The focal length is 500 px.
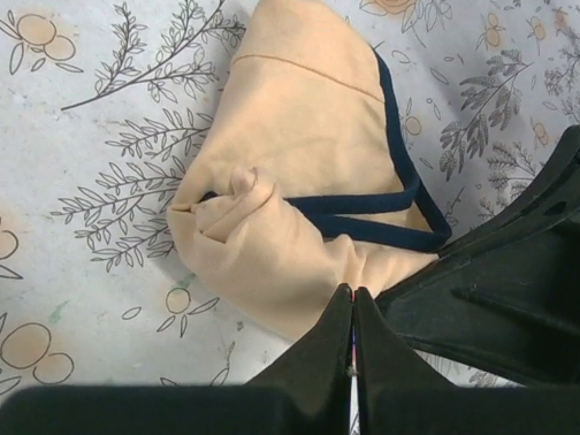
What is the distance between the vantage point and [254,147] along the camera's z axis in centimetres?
17.2

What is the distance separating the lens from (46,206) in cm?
15.7

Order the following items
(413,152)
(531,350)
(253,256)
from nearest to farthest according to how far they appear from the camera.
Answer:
1. (253,256)
2. (531,350)
3. (413,152)

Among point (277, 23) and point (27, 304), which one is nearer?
point (27, 304)

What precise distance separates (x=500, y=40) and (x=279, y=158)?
173 mm

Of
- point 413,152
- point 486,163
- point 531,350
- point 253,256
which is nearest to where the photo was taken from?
point 253,256

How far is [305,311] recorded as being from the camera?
0.159m

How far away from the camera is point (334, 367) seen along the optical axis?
0.283 ft

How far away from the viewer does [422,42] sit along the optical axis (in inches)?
9.47

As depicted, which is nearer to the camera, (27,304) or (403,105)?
(27,304)

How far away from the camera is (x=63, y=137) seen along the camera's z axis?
162mm

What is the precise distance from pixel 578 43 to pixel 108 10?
28.8 cm

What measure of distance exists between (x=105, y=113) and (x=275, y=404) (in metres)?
0.153

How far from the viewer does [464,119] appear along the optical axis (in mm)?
245

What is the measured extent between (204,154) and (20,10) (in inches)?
2.67

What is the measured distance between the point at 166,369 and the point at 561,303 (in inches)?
5.42

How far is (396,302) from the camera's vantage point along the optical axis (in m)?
0.168

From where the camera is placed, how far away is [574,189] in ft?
0.526

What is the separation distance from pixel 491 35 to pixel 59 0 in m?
0.212

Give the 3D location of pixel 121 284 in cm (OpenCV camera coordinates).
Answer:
(-5.2, 2.1, 16.2)

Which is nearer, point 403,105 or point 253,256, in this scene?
point 253,256

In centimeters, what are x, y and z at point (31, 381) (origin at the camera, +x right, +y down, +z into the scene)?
(-7.1, 4.6, 14.8)

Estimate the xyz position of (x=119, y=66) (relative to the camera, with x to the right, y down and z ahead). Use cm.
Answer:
(-5.5, -5.0, 17.4)
